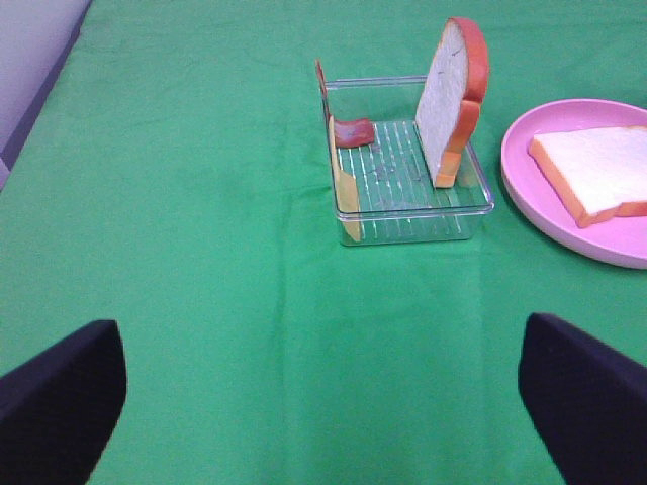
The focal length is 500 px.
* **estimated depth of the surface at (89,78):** 60.8 cm
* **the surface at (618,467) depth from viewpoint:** 8.7 cm
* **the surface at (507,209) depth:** 47.5 cm
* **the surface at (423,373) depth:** 37.1 cm
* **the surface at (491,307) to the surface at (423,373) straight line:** 8.4 cm
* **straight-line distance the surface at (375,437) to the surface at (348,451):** 2.1 cm
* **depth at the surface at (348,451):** 33.6 cm
